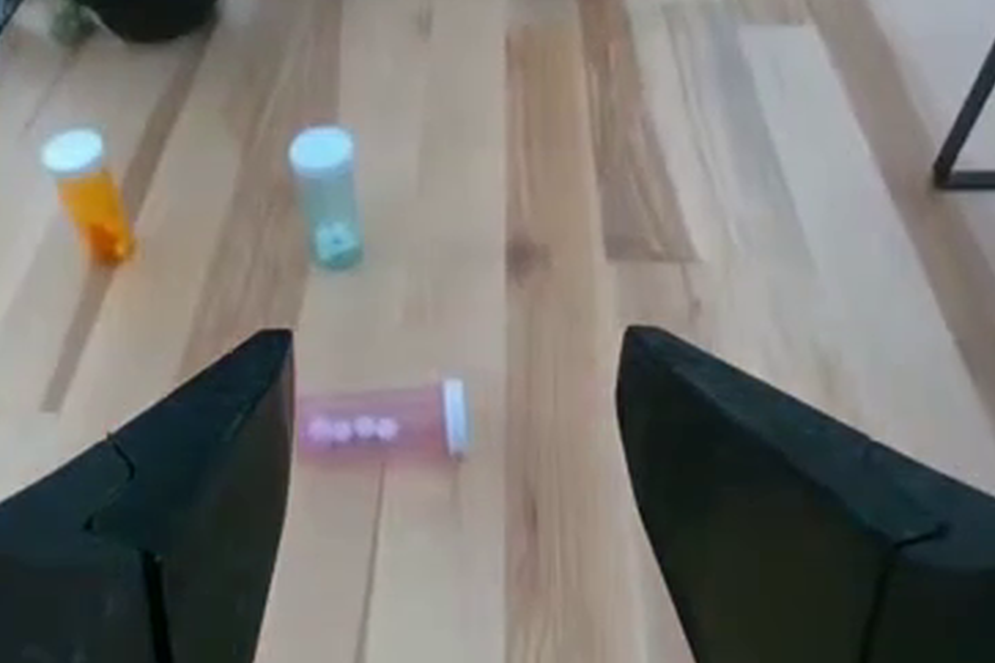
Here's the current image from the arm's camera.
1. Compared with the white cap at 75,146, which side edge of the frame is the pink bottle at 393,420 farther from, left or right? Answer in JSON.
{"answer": "left"}
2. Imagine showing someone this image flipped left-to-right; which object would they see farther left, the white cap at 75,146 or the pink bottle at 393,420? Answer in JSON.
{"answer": "the pink bottle"}
